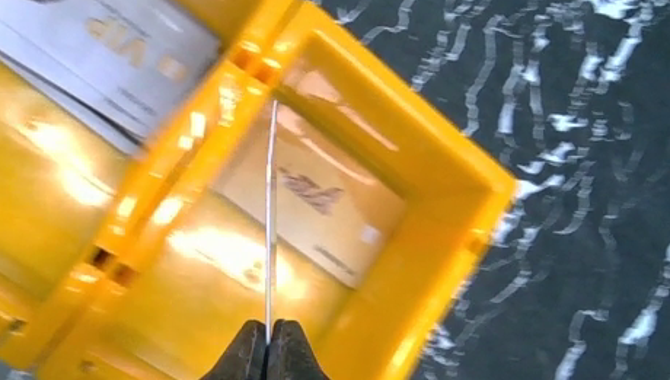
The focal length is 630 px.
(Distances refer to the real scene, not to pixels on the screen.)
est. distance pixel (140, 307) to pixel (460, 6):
23.3 centimeters
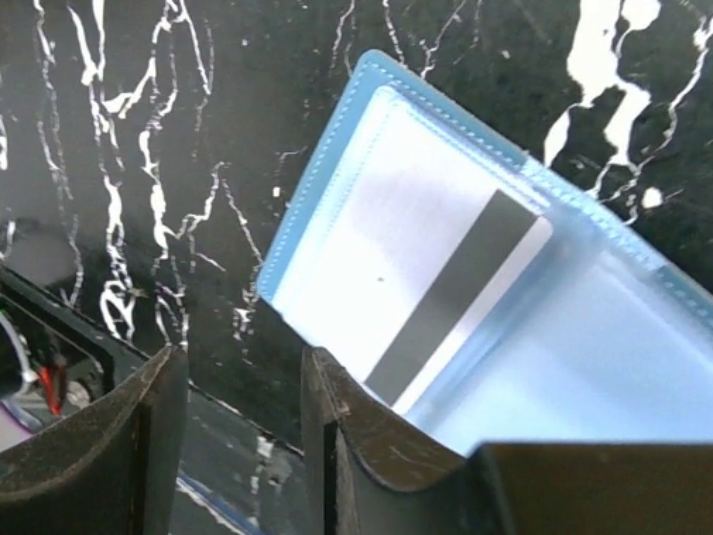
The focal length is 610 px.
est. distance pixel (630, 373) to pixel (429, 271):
5.9 centimeters
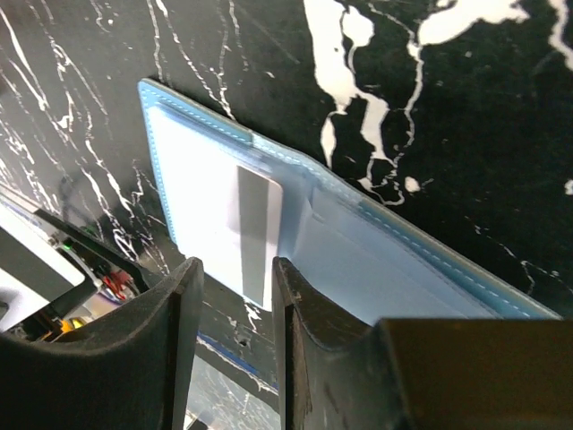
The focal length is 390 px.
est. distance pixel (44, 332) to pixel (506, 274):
37.4 centimeters
